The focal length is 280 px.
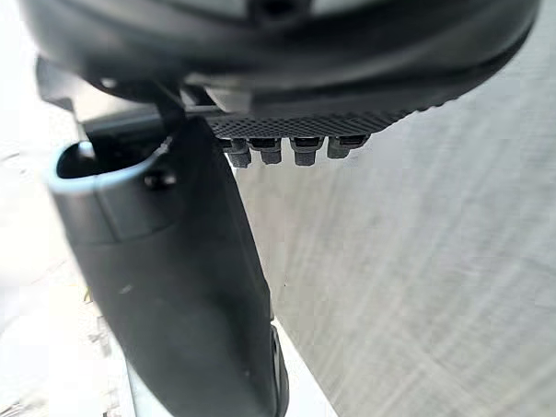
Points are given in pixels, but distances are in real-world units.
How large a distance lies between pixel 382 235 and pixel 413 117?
328 mm

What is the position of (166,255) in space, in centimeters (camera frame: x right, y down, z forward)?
(-2.0, 0.9, 5.1)

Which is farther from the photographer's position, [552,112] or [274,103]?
[552,112]

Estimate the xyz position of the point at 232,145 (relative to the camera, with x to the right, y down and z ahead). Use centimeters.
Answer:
(-1.8, -2.5, 11.2)

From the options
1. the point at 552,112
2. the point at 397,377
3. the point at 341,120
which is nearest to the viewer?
the point at 341,120

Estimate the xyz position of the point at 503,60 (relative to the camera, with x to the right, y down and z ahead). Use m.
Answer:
(0.049, -0.032, 0.058)

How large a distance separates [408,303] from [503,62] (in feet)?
2.699

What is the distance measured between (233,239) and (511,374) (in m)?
0.795

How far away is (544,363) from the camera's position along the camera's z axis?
50.4cm

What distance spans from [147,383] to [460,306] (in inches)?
29.97

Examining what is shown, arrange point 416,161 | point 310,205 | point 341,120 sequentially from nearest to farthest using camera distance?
point 341,120 < point 416,161 < point 310,205

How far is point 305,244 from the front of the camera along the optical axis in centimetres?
114.4

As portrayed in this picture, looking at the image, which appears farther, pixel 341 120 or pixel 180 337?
pixel 341 120

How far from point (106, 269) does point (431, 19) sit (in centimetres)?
6.7

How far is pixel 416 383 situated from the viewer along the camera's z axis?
77.2 centimetres

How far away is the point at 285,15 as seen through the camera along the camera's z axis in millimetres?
42

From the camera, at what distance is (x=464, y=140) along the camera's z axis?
581 mm

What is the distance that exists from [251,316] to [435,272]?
745mm

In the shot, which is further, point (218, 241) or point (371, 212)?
point (371, 212)

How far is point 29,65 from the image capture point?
1365 mm

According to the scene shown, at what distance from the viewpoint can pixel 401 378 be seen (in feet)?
2.668

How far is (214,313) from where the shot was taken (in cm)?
5.6

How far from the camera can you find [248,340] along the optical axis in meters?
0.061
